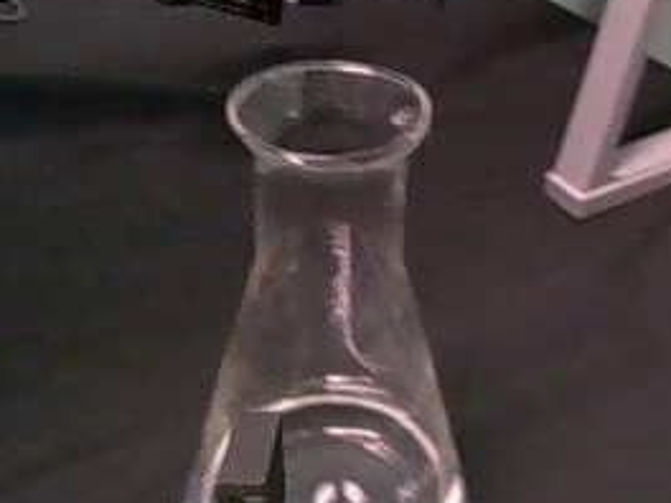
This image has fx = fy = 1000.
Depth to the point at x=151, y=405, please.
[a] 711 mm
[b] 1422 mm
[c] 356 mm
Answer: c
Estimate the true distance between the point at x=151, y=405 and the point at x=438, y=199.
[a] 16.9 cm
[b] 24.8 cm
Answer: a
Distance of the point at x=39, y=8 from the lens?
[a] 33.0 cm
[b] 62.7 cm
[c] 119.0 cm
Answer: b
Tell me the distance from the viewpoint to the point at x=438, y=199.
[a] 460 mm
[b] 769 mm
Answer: a
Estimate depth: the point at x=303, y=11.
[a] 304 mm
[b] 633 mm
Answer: b
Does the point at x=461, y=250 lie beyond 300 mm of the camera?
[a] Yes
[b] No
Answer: a
